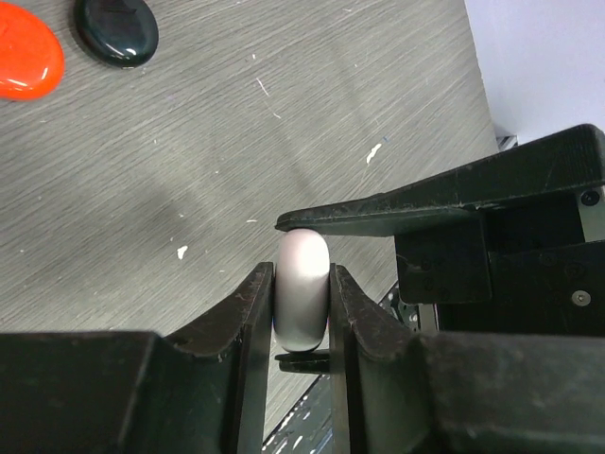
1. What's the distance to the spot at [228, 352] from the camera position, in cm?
7 cm
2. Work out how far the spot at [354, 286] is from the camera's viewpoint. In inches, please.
5 in
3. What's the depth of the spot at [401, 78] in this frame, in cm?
43 cm
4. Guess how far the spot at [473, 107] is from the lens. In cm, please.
54 cm
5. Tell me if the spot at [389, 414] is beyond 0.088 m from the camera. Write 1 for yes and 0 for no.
0
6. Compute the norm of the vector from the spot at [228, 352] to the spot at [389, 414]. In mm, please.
29 mm
